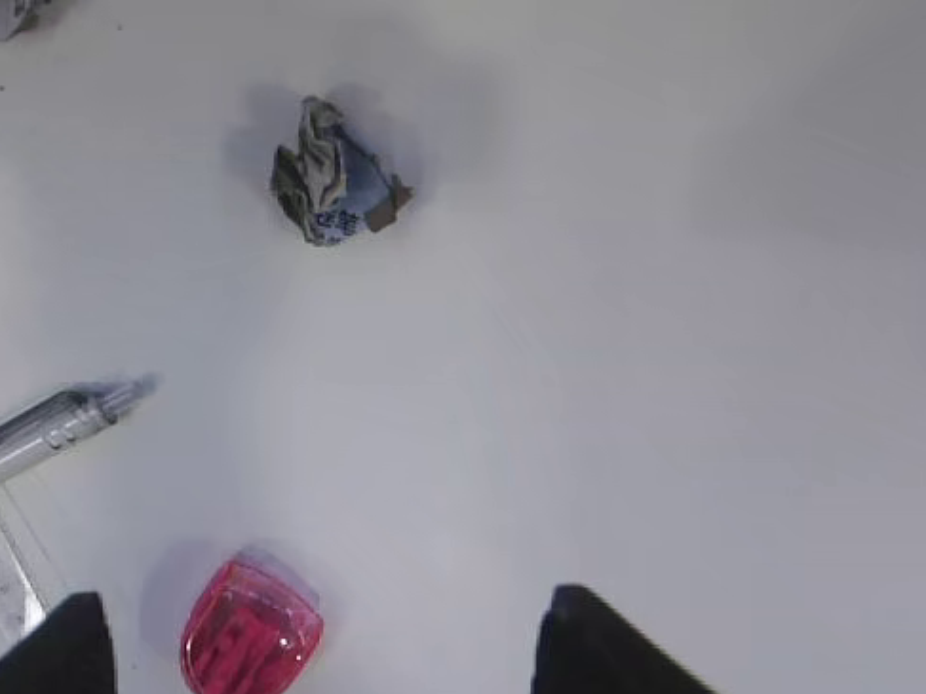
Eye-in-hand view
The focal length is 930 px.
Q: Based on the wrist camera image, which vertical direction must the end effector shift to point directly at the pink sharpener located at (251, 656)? down
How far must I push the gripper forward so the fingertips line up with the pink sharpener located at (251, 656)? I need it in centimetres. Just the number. 12.6
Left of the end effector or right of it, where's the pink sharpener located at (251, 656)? left
